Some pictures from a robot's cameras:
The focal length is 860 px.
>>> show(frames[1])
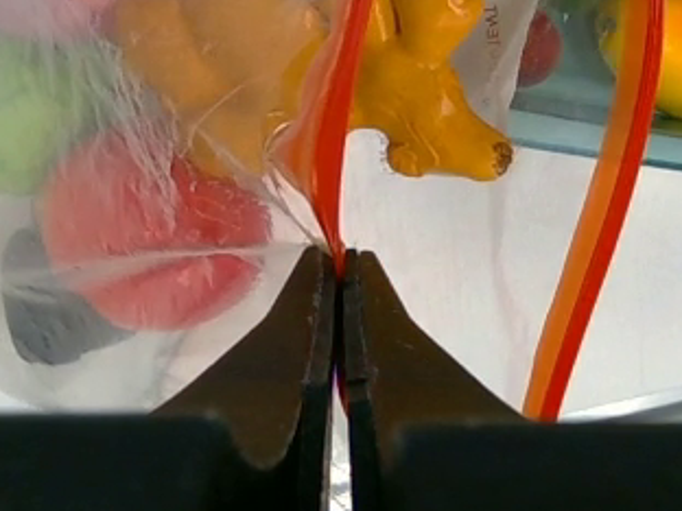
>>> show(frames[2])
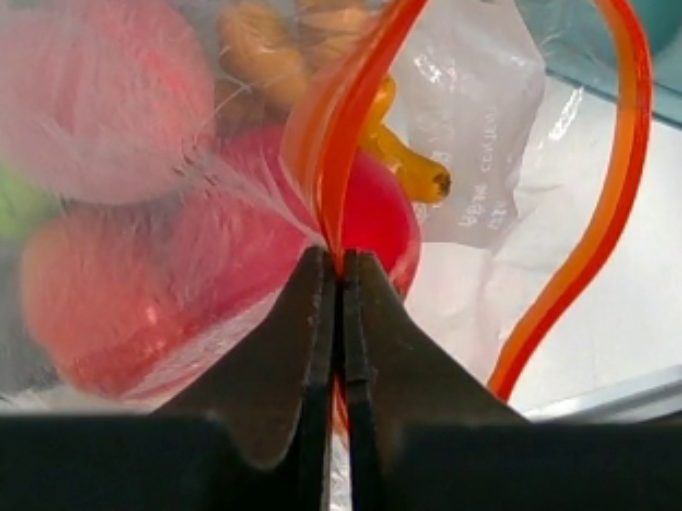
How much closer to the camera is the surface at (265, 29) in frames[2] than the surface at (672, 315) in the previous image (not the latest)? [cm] 18.5 cm
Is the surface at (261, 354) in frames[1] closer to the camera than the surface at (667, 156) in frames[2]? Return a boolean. True
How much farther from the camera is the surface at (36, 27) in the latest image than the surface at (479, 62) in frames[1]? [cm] 4.7 cm
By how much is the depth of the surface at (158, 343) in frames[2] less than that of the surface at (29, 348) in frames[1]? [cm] 7.0 cm
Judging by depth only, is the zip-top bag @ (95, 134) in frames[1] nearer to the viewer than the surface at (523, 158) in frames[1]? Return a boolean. True
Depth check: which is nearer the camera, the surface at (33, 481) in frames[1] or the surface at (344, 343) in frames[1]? The surface at (33, 481) in frames[1]
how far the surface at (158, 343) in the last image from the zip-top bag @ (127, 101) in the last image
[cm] 8.0 cm
